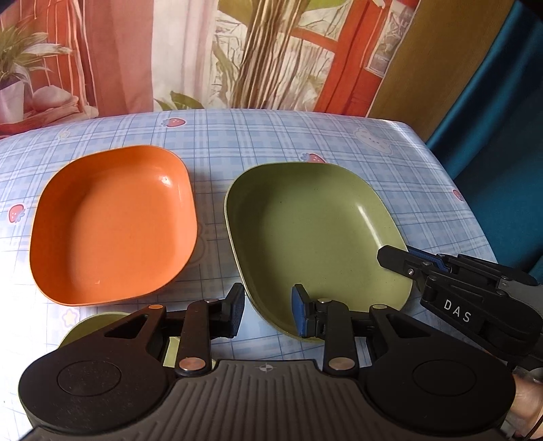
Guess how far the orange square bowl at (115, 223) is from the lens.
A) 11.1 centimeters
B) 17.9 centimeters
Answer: B
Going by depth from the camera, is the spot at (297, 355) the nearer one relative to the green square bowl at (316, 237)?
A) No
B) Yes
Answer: B
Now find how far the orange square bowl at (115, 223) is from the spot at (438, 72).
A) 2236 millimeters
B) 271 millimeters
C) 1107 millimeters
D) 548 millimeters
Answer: D
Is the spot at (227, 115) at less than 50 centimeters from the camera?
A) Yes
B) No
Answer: A
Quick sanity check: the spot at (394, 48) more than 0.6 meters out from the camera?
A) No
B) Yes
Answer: A
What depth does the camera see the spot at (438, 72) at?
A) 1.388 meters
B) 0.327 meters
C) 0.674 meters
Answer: B
